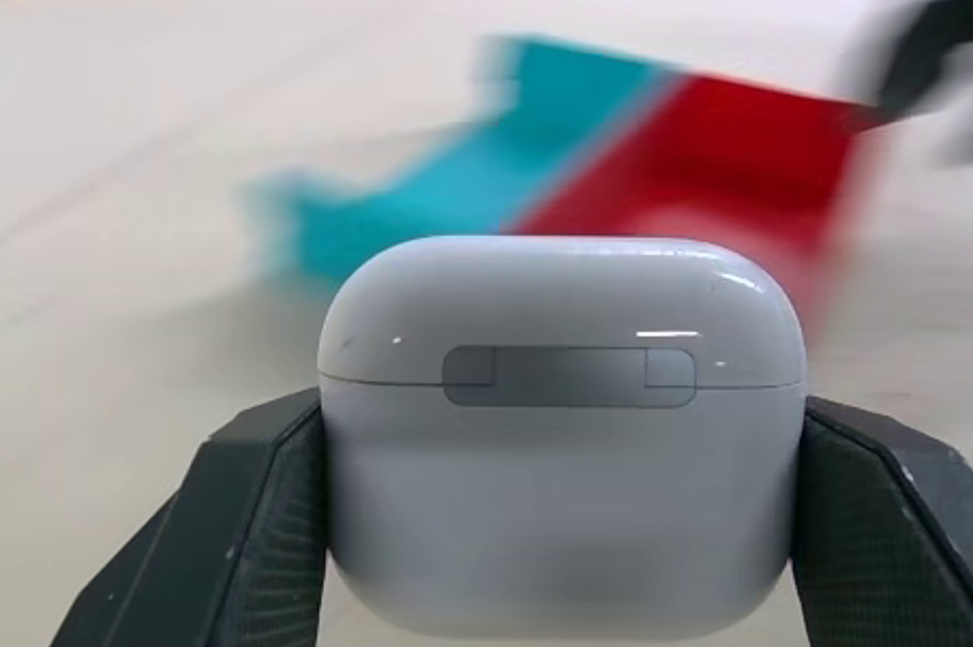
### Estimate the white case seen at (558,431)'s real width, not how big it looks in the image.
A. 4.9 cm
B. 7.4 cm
A. 4.9 cm

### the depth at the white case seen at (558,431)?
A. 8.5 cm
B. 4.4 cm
A. 8.5 cm

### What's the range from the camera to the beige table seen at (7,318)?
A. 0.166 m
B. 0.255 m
B. 0.255 m

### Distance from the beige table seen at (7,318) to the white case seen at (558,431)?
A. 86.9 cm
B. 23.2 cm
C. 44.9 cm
B. 23.2 cm

